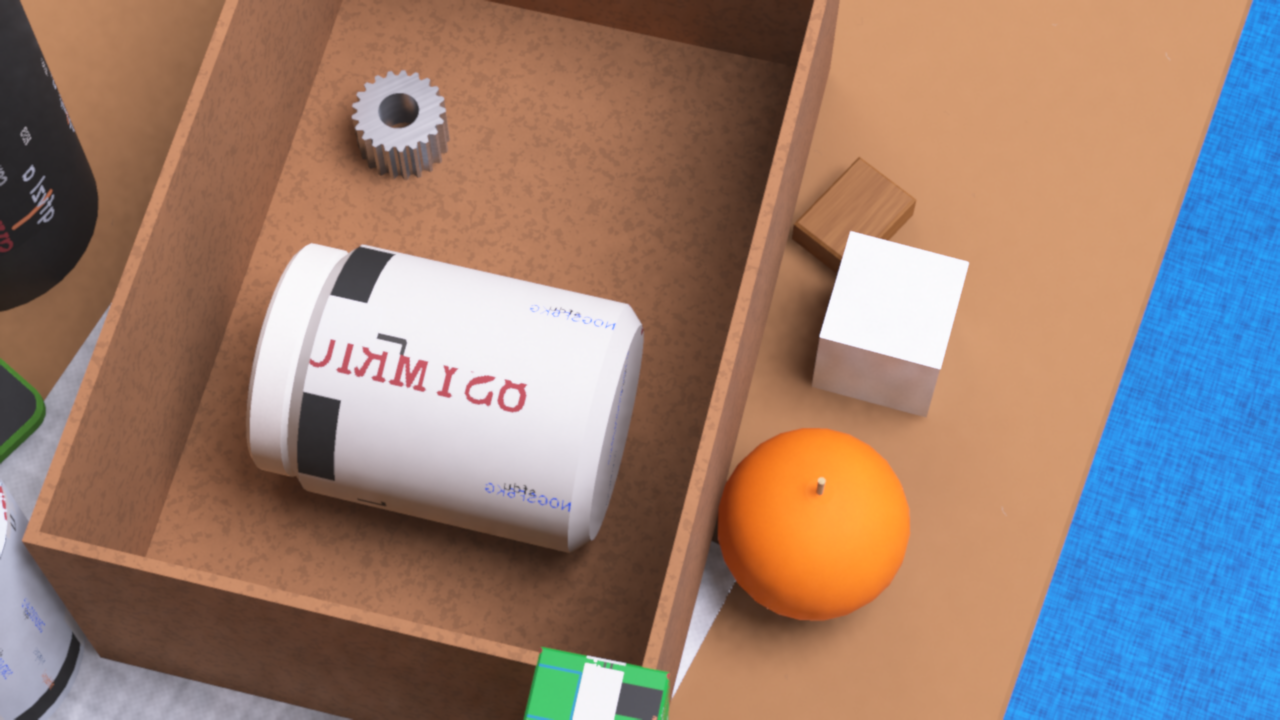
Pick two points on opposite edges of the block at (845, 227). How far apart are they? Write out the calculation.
Actual size ≈ 4.1 cm
Endpoints: (817, 257), (890, 180)
Size in the image = √((890 − 817)² + (257 − 180)²) = 106 px
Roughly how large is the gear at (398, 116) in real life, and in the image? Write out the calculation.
Actual size ≈ 4.1 cm
Endpoints: (392, 72), (408, 177)
Size in the image = √((408 − 392)² + (177 − 72)²) = 106 px
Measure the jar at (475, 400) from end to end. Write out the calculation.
Actual size ≈ 13.2 cm
Endpoints: (256, 351), (626, 434)
Size in the image = √((626 − 256)² + (434 − 351)²) = 379 px
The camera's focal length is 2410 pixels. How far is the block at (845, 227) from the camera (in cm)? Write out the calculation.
Depth = focal length × actual size ÷ size in the image = 2410 × 4.1 ÷ 106 = 93.2 cm
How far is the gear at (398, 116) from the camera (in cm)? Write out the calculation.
Depth = focal length × actual size ÷ size in the image = 2410 × 4.1 ÷ 106 = 93.2 cm
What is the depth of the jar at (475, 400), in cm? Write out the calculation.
Depth = focal length × actual size ÷ size in the image = 2410 × 13.2 ÷ 379 = 83.9 cm
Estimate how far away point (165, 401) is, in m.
0.846
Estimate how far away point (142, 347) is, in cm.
80.6
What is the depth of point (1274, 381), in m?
1.611
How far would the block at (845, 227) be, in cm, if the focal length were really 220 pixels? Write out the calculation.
Depth = focal length × actual size ÷ size in the image = 220 × 4.1 ÷ 106 = 8.5 cm
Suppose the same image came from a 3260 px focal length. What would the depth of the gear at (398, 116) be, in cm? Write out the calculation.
Depth = focal length × actual size ÷ size in the image = 3260 × 4.1 ÷ 106 = 126.1 cm
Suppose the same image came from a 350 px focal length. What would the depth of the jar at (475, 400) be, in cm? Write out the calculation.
Depth = focal length × actual size ÷ size in the image = 350 × 13.2 ÷ 379 = 12.2 cm
